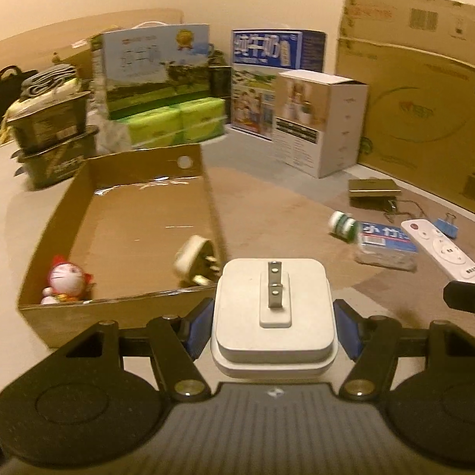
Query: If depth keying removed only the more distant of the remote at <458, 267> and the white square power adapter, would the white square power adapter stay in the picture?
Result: yes
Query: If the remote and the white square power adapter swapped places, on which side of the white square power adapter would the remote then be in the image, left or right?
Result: left
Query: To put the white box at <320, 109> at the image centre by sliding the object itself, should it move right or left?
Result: left
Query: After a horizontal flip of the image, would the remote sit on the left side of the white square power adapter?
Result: yes
